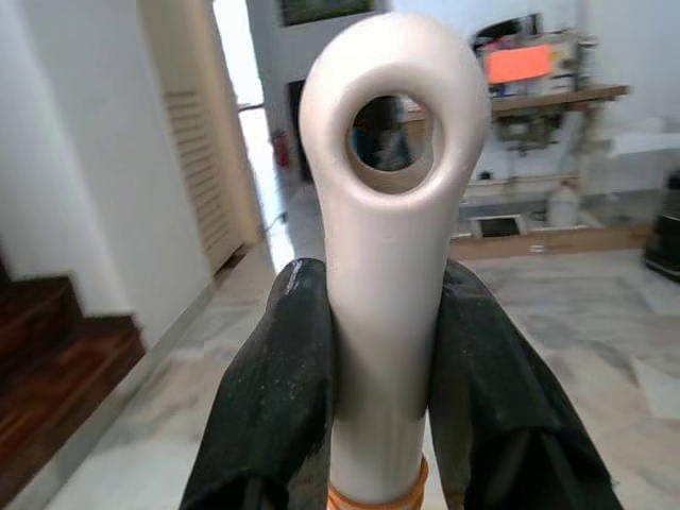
1. How far back from the lens is the spot at 657,430 in centimetres?
Its depth is about 93.6 centimetres.
2. Where along the depth axis is the spot at 362,191, counting from the camera in centimetres?
6.5 centimetres from the camera.
3. I want to know how far the spot at 443,235 is from the spot at 442,245. In centimetres, please.
Straight line: 0.2 centimetres.
4. i need the depth for the spot at 378,243
In centimetres, please.
Close to 6.6 centimetres.
5. Report the depth value at the spot at 443,235. In centimetres, please.
Around 7.0 centimetres.
